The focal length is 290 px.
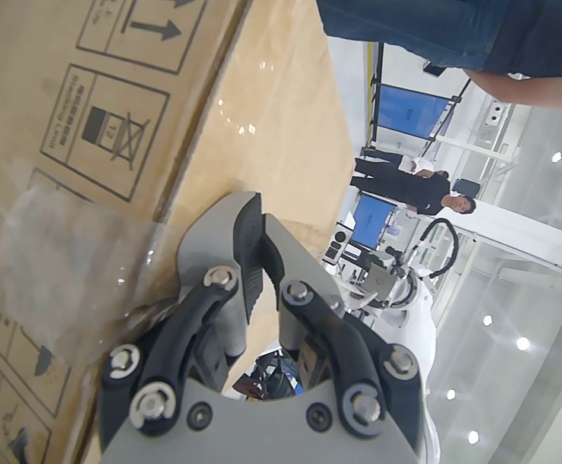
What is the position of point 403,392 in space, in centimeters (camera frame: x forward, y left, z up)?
(6.7, -2.8, -3.7)

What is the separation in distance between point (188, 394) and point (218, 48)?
0.282ft

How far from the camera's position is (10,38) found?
0.325ft

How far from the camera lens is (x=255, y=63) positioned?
0.281ft

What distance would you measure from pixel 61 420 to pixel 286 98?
142mm

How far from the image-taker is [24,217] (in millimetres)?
92

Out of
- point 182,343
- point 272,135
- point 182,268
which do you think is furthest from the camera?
point 272,135

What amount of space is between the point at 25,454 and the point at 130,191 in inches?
4.12

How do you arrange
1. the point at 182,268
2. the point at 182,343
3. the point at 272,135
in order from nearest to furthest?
the point at 182,343
the point at 182,268
the point at 272,135

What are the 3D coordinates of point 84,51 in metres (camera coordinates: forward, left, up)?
(0.084, 0.066, 0.060)

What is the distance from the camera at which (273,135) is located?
0.121 meters

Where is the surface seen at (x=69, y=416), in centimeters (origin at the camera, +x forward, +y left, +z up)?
(8.4, 6.7, -5.9)

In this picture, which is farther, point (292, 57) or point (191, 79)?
point (292, 57)

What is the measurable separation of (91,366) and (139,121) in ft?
0.245

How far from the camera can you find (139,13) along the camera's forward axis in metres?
0.078

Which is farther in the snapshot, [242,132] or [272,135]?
[272,135]

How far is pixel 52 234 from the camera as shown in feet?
0.285

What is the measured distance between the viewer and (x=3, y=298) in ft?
0.311

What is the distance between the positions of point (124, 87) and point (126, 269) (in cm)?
5.5

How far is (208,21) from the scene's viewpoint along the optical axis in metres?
0.071

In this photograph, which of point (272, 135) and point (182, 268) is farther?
point (272, 135)

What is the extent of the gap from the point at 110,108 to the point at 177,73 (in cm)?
2.6

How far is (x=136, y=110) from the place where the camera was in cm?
7.7
